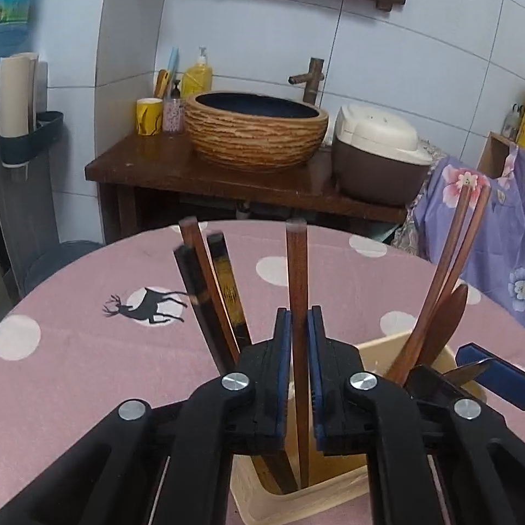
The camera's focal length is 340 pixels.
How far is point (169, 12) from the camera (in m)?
0.89
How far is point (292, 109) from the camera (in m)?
0.95
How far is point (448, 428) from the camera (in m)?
0.06
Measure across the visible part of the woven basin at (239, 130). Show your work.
True size ≈ 33.6 cm
Edges: (185, 125), (322, 138)
Size in the image = √((322 - 185)² + (138 - 125)²) = 138 px
